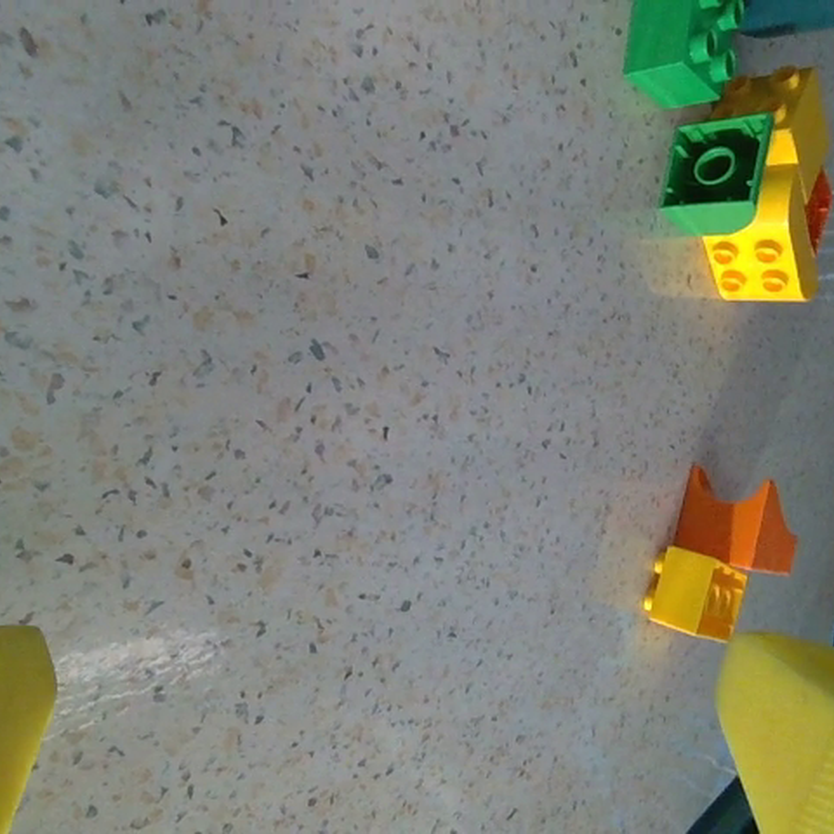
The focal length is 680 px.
Need depth of the green brick seen at (714, 165) from the camera. Roughly is fine. Answer: approx. 24 cm
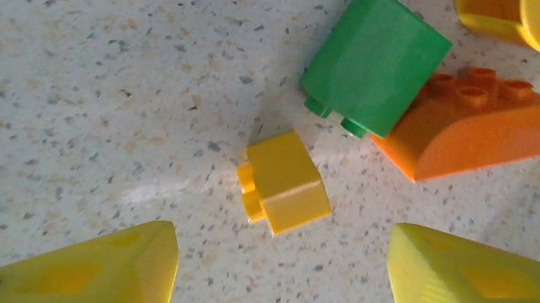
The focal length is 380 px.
Need depth of the square yellow block seen at (282, 186) from the camera. Roughly is fine. Answer: approx. 11 cm
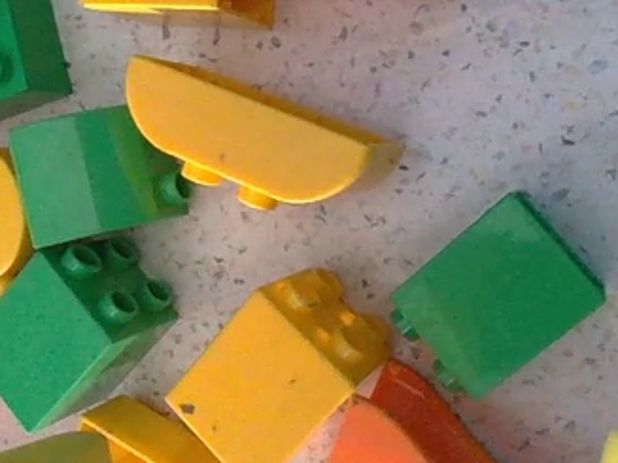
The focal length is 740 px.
Need depth of the green block seen at (505, 288) from the camera. Roughly is fine. Answer: approx. 17 cm
